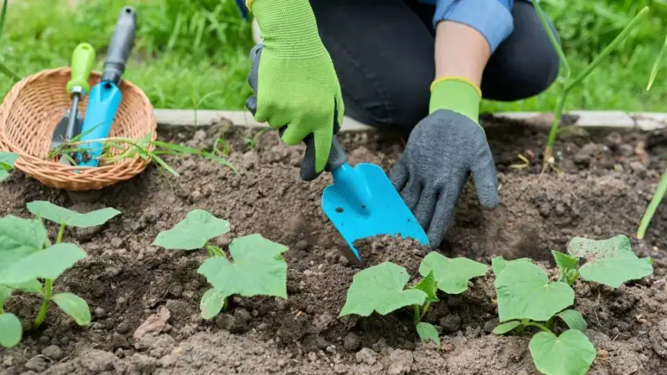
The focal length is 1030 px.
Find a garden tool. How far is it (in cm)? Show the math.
Pixel: (108, 89)
Edge pixels: (85, 164), (131, 7)
Span in the image = √((131 − 85)² + (164 − 7)²) = 164 px
True span ≈ 23.7 cm
Distance = focal length × true span / span in the image = 1030 × 23.7 / 164 = 148.8 cm
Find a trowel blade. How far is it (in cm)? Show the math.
Pixel: (369, 210)
Edge pixels: (328, 185), (427, 241)
Span in the image = √((427 − 328)² + (241 − 185)²) = 114 px
True span ≈ 14.9 cm
Distance = focal length × true span / span in the image = 1030 × 14.9 / 114 = 134.6 cm
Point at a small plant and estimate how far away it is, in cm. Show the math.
Pixel: (579, 76)
Edge pixels: (542, 169), (645, 7)
Span in the image = √((645 − 542)² + (169 − 7)²) = 192 px
True span ≈ 27.0 cm
Distance = focal length × true span / span in the image = 1030 × 27.0 / 192 = 144.8 cm
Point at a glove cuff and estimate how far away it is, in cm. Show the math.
Pixel: (456, 96)
Edge pixels: (431, 88), (479, 104)
Span in the image = √((479 − 431)² + (104 − 88)²) = 51 px
True span ≈ 7.0 cm
Distance = focal length × true span / span in the image = 1030 × 7.0 / 51 = 141.4 cm
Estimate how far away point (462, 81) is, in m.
1.429
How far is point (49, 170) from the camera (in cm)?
134.9
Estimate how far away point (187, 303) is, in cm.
122.5
